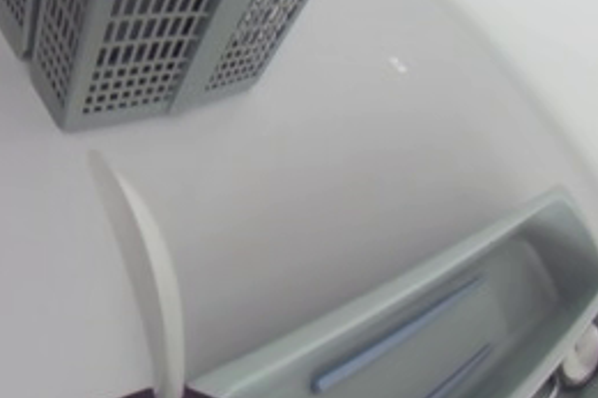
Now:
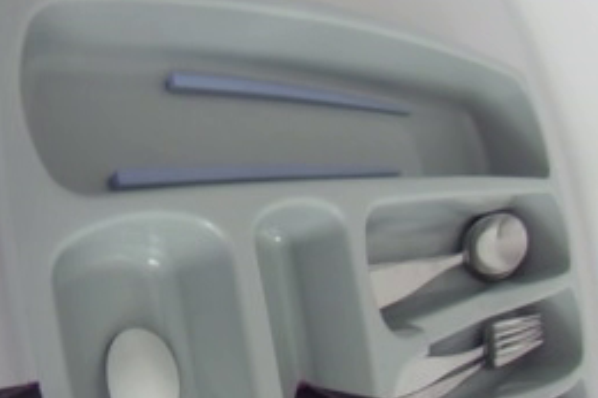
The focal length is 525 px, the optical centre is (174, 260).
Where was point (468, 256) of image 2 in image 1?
[560, 383]
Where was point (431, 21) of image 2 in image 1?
[465, 155]
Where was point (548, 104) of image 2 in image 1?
[571, 155]
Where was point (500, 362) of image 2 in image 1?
out of view
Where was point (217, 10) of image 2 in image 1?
[348, 329]
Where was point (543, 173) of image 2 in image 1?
out of view
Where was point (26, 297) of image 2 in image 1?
out of view
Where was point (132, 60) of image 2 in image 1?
[280, 383]
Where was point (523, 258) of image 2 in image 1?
out of view
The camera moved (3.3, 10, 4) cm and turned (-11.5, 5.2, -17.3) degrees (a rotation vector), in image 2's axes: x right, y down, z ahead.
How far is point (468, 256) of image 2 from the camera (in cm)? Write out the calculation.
Match in image 1: (560, 383)
Lens distortion: too large to triangulate
Depth ≈ 29.2 cm
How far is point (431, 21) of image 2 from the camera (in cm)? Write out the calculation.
Match in image 1: (465, 155)
Lens distortion: too large to triangulate
Depth ≈ 36.0 cm
